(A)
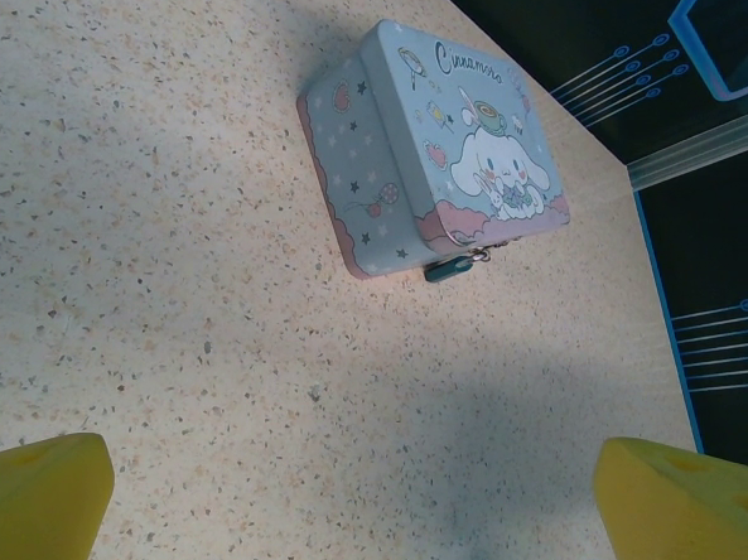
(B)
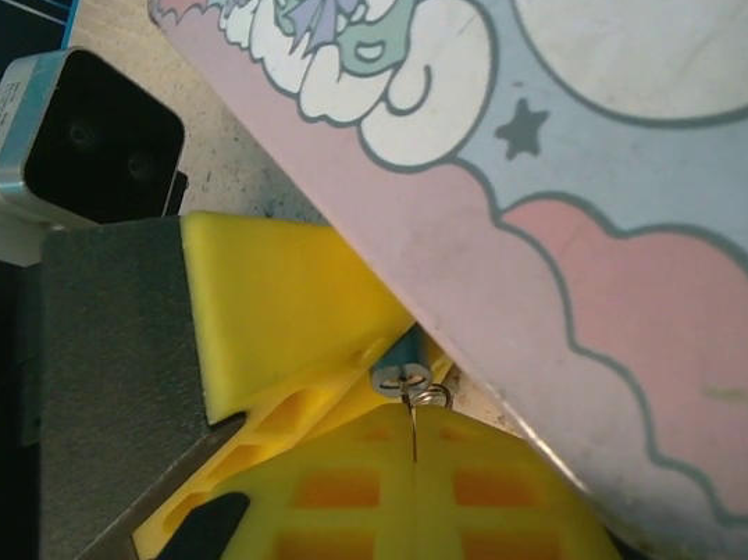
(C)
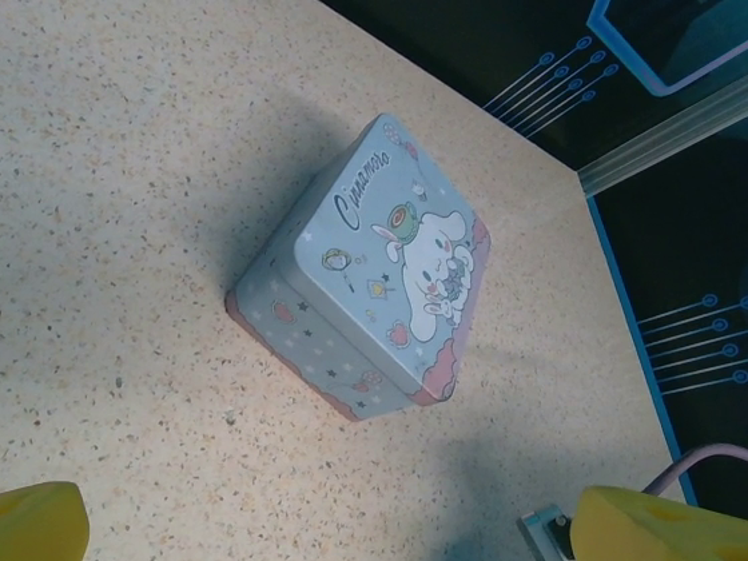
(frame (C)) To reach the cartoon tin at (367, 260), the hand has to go right.
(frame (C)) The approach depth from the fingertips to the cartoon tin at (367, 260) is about 21.1 cm.
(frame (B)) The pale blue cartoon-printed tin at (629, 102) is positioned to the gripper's right.
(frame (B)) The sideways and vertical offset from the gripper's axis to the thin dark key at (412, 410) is 0.1 cm left and 0.7 cm up.
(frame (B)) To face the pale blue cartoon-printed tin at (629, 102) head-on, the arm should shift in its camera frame up.
